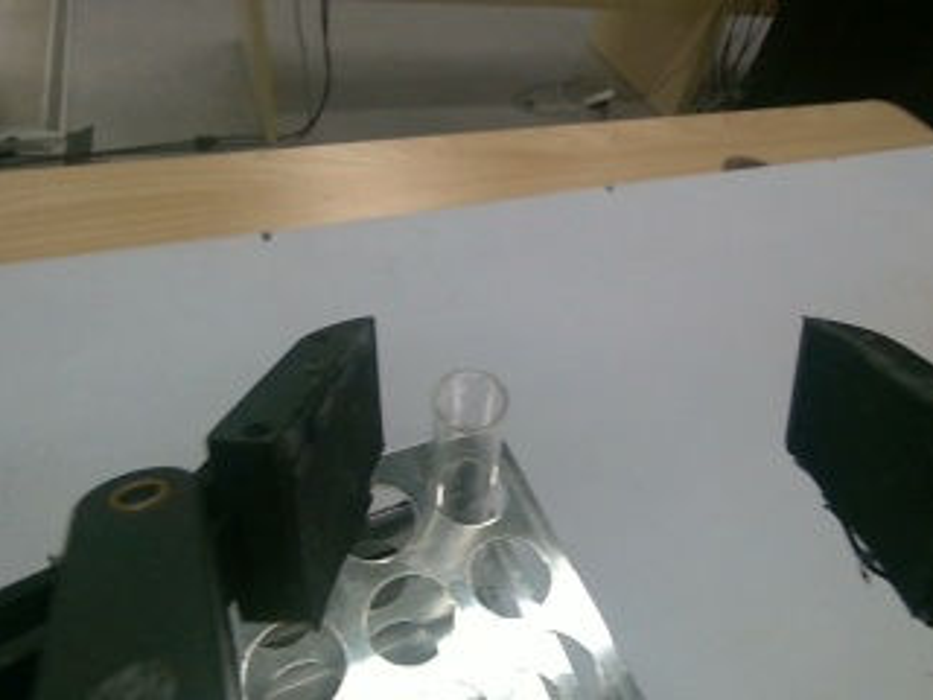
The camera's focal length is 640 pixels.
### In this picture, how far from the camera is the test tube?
Around 5.0 inches

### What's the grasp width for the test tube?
Around 0.5 inches

